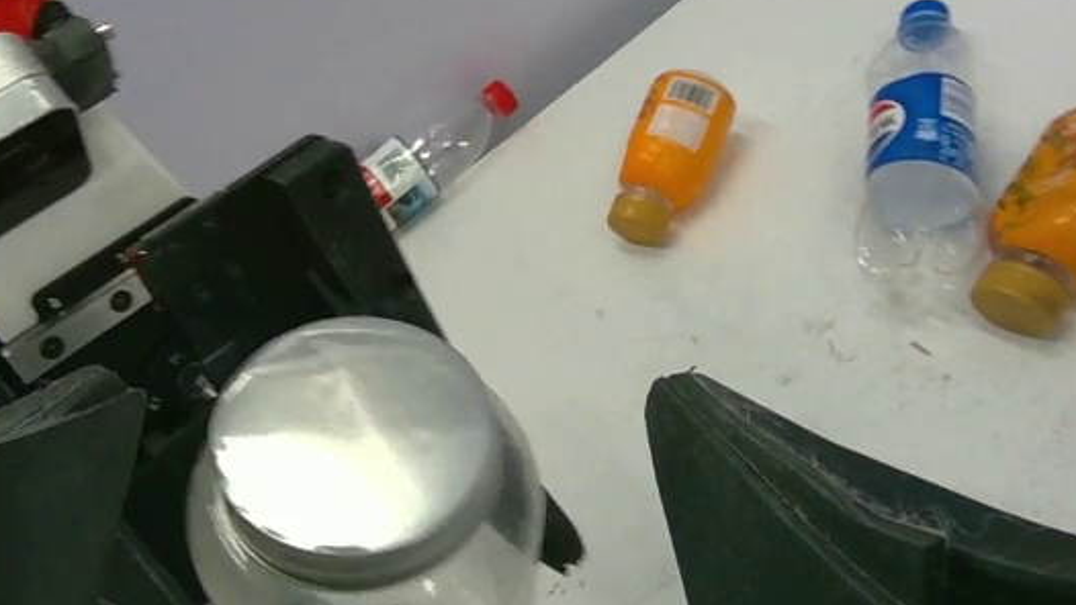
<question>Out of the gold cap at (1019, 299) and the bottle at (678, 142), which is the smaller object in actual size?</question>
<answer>the gold cap</answer>
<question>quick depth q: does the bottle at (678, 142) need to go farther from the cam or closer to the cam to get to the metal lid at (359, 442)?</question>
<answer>closer</answer>
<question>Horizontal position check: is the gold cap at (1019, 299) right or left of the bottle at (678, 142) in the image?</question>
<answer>right</answer>
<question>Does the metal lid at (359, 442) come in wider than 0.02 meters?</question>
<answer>yep</answer>
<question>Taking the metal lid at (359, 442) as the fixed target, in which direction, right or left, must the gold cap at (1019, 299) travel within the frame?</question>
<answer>left</answer>
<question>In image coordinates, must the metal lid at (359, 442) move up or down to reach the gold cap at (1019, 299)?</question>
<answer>up</answer>
